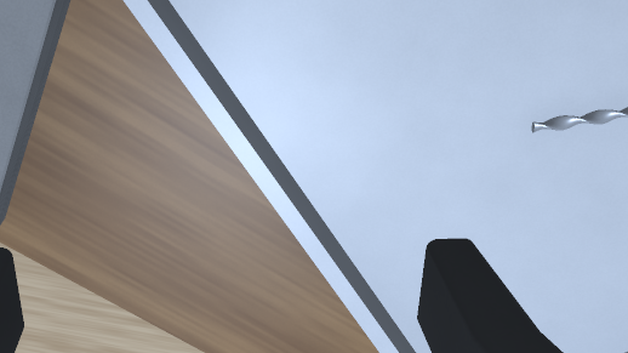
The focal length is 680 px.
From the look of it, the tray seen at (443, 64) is 24 centimetres from the camera.
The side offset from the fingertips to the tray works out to 8 centimetres right.
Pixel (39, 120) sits 26 centimetres from the camera.
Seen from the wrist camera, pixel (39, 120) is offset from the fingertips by 7 centimetres left.
